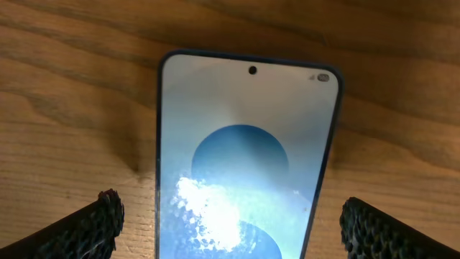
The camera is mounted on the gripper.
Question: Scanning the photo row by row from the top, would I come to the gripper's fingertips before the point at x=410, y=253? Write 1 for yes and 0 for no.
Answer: 1

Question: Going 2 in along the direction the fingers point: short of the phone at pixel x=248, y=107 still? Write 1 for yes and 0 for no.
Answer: 0

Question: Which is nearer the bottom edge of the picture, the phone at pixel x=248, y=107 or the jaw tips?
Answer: the jaw tips

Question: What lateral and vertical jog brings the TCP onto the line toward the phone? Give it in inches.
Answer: right 0.3, then up 1.5

